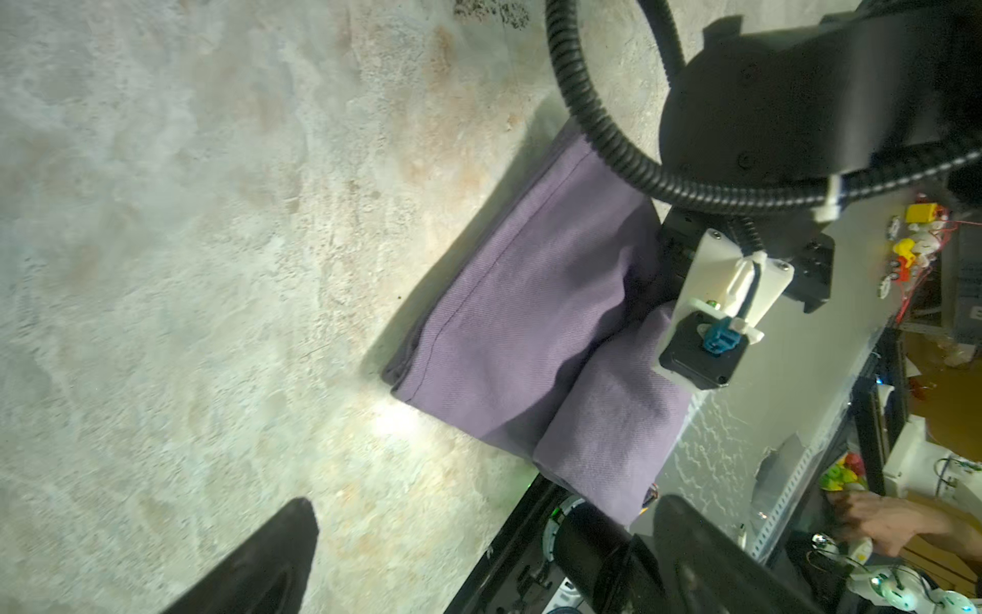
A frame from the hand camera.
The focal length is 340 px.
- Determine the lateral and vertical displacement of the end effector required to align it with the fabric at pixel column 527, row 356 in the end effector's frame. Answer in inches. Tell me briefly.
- Go 1.3 inches right and 2.5 inches down.
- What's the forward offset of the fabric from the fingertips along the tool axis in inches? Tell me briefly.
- Estimated 6.4 inches.
